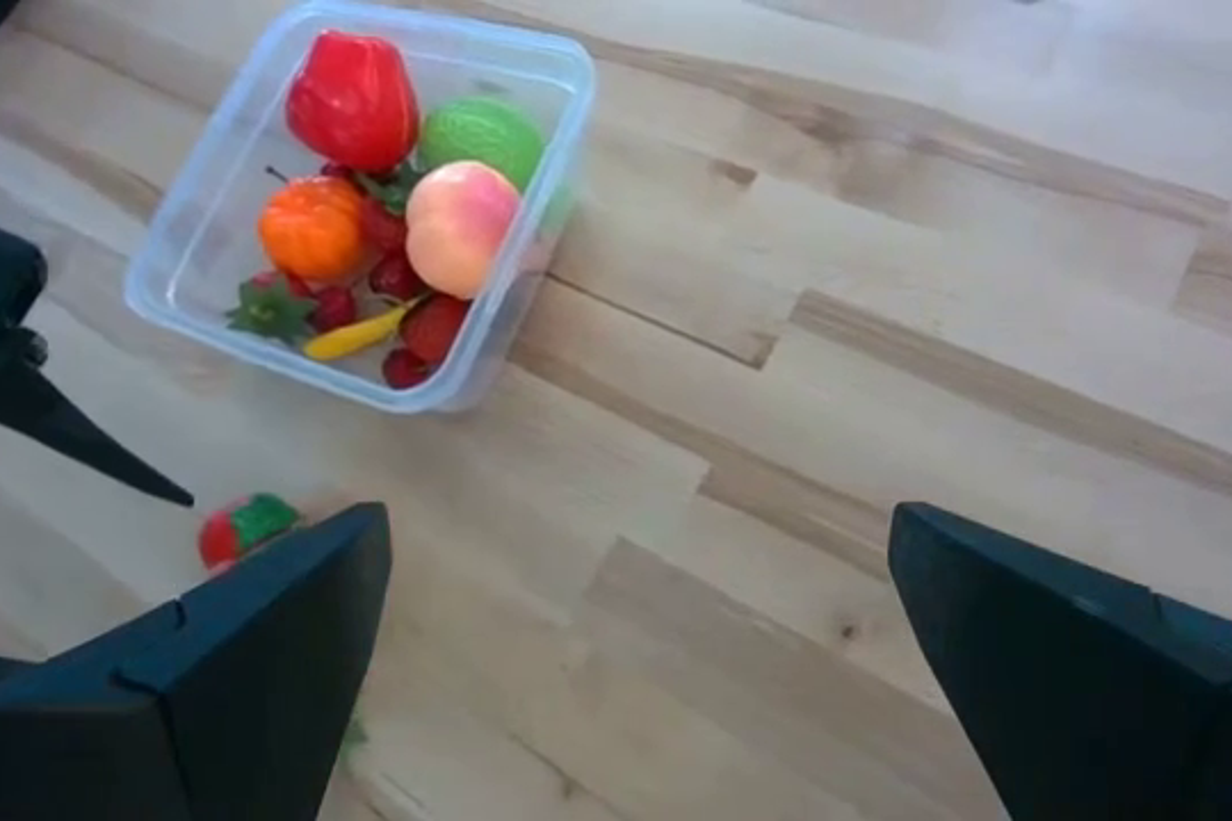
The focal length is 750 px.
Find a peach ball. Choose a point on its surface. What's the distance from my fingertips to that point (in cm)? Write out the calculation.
Where the fingertips would meet: at (662, 533), depth ≈ 10.9 cm
Peach ball: at (462, 224), depth ≈ 28.7 cm
Ahead = object depth − fingertip depth = 28.7 − 10.9 = 17.8 cm
Right of the fingertips ≈ -6.0 cm
Down from the fingertips ≈ -8.9 cm
Straight-line distance = √(ahead² + right² + down²) = √(17.8² + (-6.0)² + (-8.9)²) = 20.8 cm
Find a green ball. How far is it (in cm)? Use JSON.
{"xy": [487, 137], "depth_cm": 32.2}
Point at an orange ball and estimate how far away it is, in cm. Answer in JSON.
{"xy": [313, 229], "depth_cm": 33.4}
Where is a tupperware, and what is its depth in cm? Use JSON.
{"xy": [185, 288], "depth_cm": 33.2}
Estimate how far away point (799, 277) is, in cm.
32.3
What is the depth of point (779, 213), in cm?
33.4
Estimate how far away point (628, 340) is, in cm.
33.0
